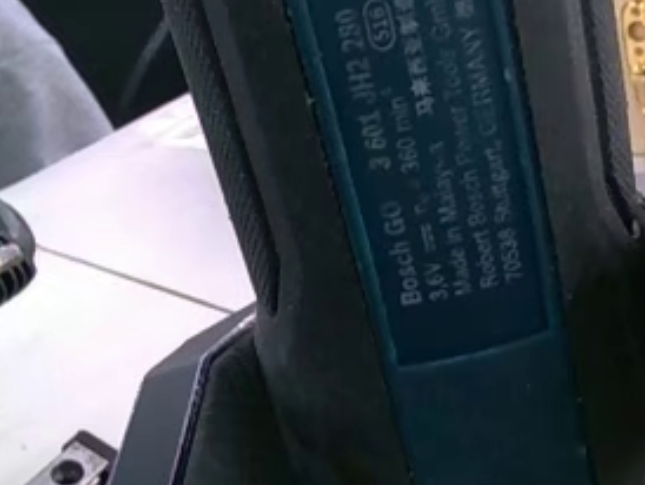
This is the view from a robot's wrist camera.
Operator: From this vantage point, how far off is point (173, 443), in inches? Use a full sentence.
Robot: Point (173, 443) is at a depth of 2.9 inches.
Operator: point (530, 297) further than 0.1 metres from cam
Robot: no
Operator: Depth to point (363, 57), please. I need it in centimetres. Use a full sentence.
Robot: Measured from the camera, point (363, 57) is 6.4 centimetres away.
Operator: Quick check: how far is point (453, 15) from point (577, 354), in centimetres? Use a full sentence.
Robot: A straight line from point (453, 15) to point (577, 354) would be 2.9 centimetres long.
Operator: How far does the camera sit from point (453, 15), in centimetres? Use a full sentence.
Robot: The camera sees point (453, 15) at a depth of 6.3 centimetres.
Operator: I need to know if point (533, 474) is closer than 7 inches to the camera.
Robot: yes
